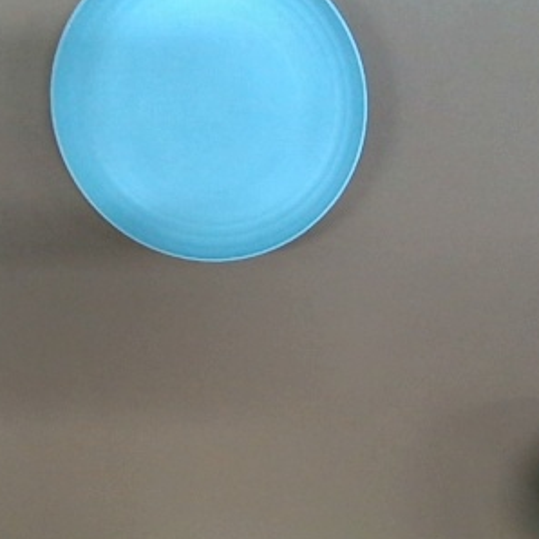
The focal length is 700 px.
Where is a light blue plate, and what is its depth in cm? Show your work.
Position in the image: (208, 100)
Endpoints: (51, 100), (366, 100)
Apparent size = 366 - 51 = 315 px
Real size ≈ 20.4 cm
Distance = focal length · real size / apparent size = 700 · 20.4 / 315 = 45.3 cm
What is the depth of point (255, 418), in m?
0.564
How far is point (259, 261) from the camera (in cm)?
50.7
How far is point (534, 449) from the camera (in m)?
0.563
